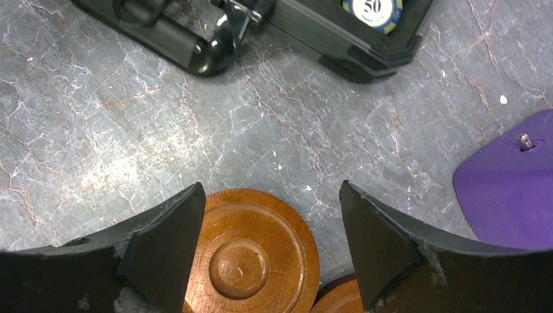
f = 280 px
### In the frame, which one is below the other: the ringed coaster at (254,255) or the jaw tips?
In the frame, the ringed coaster at (254,255) is below the jaw tips.

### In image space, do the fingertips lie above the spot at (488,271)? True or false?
True.

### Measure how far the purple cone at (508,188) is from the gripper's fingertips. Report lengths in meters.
Something like 0.153 meters.

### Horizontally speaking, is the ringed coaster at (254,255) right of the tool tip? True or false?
false

